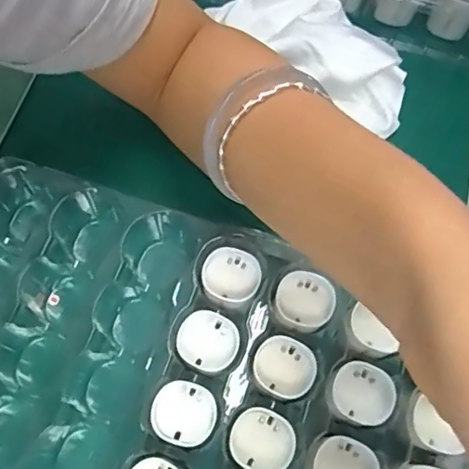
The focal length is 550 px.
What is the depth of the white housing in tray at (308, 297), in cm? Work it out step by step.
Edges: (273, 302), (336, 302)
True size ≈ 3.3 cm
Apparent size = 336 − 273 = 63 px
Distance = focal length × true size / apparent size = 550 × 3.3 / 63 = 28.8 cm
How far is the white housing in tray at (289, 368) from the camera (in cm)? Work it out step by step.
Edges: (252, 367), (317, 367)
True size ≈ 3.3 cm
Apparent size = 317 − 252 = 65 px
Distance = focal length × true size / apparent size = 550 × 3.3 / 65 = 27.9 cm
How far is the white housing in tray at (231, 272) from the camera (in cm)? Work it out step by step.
Edges: (200, 275), (262, 275)
True size ≈ 3.3 cm
Apparent size = 262 − 200 = 62 px
Distance = focal length × true size / apparent size = 550 × 3.3 / 62 = 29.3 cm
